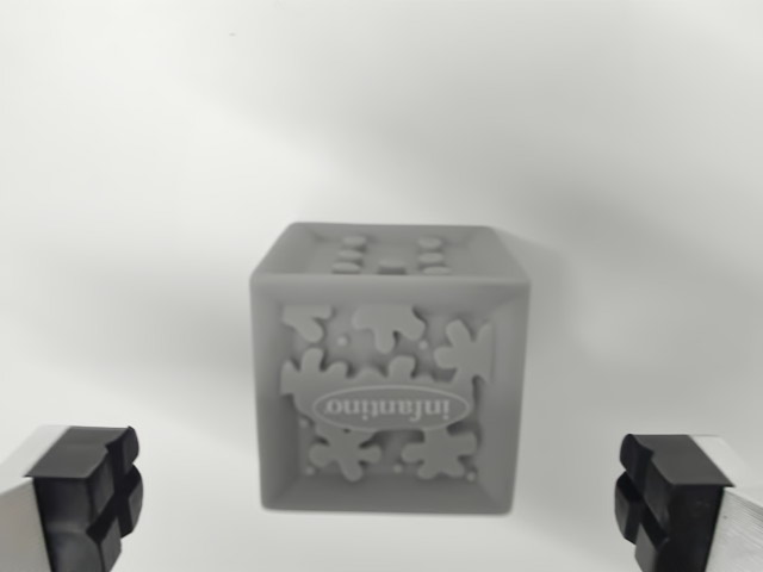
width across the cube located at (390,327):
55 millimetres
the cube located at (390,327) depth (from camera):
121 millimetres
